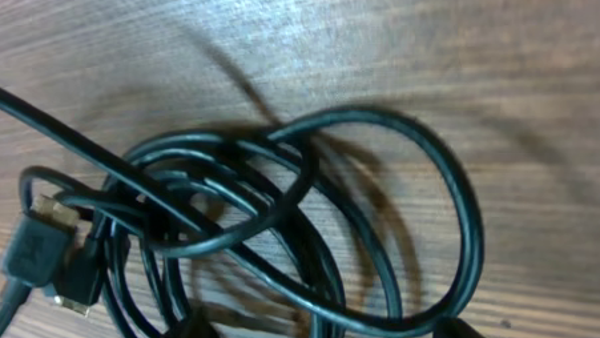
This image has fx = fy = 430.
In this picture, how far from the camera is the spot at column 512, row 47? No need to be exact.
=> 11 centimeters, roughly.
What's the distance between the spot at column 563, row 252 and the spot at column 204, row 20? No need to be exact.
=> Approximately 14 centimeters.
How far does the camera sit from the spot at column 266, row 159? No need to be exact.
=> Maybe 17 centimeters.
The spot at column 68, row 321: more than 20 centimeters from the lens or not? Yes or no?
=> Yes
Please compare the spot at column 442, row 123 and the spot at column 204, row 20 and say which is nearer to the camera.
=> The closer one is the spot at column 442, row 123.
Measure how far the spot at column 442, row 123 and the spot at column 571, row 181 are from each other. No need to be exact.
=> Close to 4 centimeters.
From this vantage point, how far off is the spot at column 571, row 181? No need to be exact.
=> It's roughly 12 centimeters from the lens.
